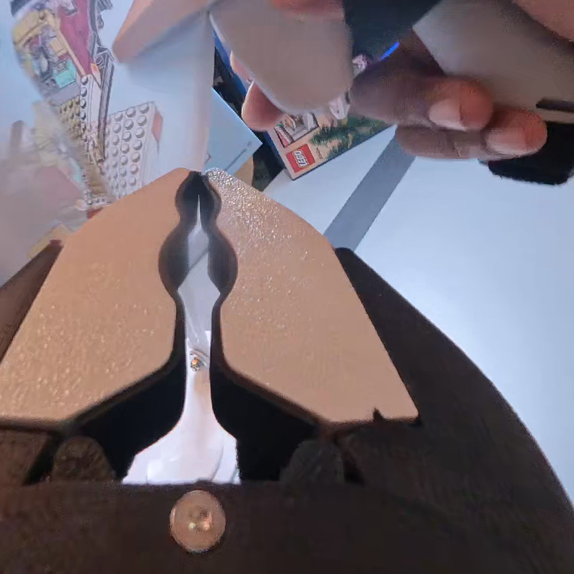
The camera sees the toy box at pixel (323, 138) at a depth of 582 mm.
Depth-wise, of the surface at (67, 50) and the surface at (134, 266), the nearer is the surface at (134, 266).
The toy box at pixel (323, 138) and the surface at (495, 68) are 464 mm apart.
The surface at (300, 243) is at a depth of 98 mm.
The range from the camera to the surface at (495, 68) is 138 mm.
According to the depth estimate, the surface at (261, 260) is 93 mm from the camera.
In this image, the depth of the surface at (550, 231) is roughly 381 mm.
